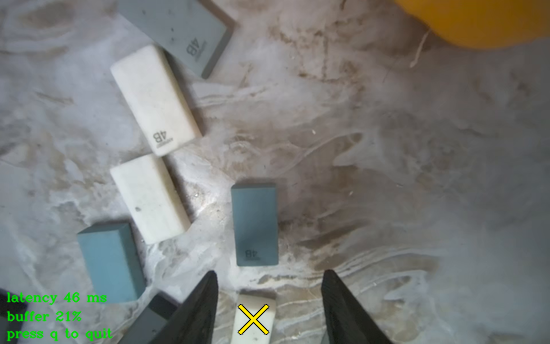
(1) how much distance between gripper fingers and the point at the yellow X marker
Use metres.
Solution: Around 0.043 m
